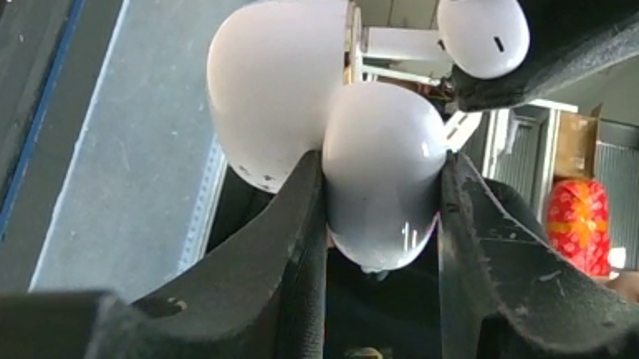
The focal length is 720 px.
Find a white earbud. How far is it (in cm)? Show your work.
Pixel: (485, 35)
Opposite edges: (441, 35), (527, 27)
Size in the image = sqrt((527 - 441)^2 + (35 - 27)^2) = 86 px
Real size ≈ 1.6 cm
Distance from the camera = focal length * real size / size in the image = 720 * 1.6 / 86 = 13.4 cm
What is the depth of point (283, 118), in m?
0.14
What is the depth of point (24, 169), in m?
0.37
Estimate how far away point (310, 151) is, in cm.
13.6
